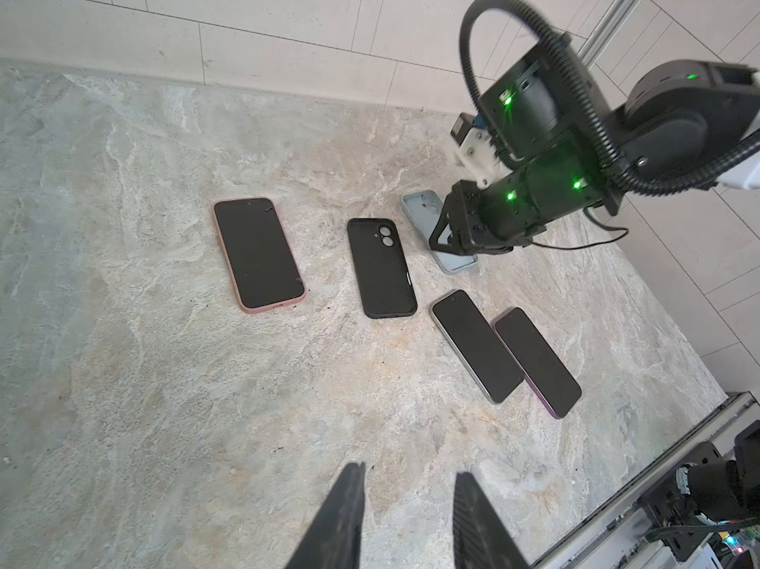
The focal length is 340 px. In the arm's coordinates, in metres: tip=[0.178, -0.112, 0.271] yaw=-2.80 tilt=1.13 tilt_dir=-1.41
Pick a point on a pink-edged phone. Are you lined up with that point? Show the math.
Pink-edged phone: pixel (269, 286)
Spot straight below the gripper: (292, 529)
Gap right in the picture ≈ -0.067 m
Gap up in the picture ≈ 0.217 m
Picture right, in the arm's axes = (cos(yaw), sin(yaw)) = (cos(-2.80), sin(-2.80)) = (-0.942, -0.335)
Picture up, in the arm's axes = (-sin(yaw), cos(yaw)) = (0.335, -0.942)
Move = gap right × picture right + gap up × picture up = -0.067 × (-0.942, -0.335) + 0.217 × (0.335, -0.942) = (0.136, -0.182) m
New position = tip + move = (0.178, -0.112) + (0.136, -0.182) = (0.314, -0.294) m
Length of the move = √(0.136² + (-0.182)²) = 0.227 m
Lined up (within 0.02 m)? 0.227 ≥ 0.02, so no
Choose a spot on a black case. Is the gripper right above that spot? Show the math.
Black case: pixel (388, 294)
Spot straight below the gripper: (292, 529)
Gap right in the picture ≈ 0.078 m
Gap up in the picture ≈ 0.243 m
Picture right, in the arm's axes = (cos(yaw), sin(yaw)) = (cos(-2.80), sin(-2.80)) = (-0.942, -0.335)
Picture up, in the arm's axes = (-sin(yaw), cos(yaw)) = (0.335, -0.942)
Move = gap right × picture right + gap up × picture up = 0.078 × (-0.942, -0.335) + 0.243 × (0.335, -0.942) = (0.008, -0.255) m
New position = tip + move = (0.178, -0.112) + (0.008, -0.255) = (0.186, -0.367) m
Length of the move = √(0.008² + (-0.255)²) = 0.255 m
Lined up (within 0.02 m)? 0.255 ≥ 0.02, so no
